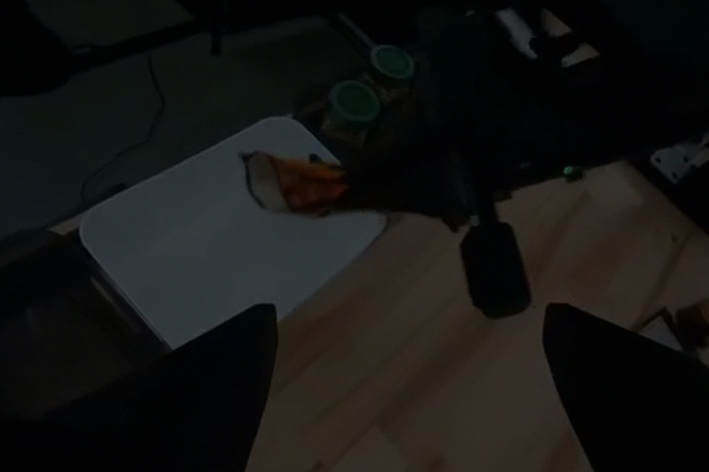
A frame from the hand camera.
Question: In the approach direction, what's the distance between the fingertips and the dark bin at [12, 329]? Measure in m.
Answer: 0.194 m

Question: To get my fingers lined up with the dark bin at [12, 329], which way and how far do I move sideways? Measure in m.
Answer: left 0.268 m

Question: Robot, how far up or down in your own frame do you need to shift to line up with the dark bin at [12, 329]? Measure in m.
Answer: down 0.114 m

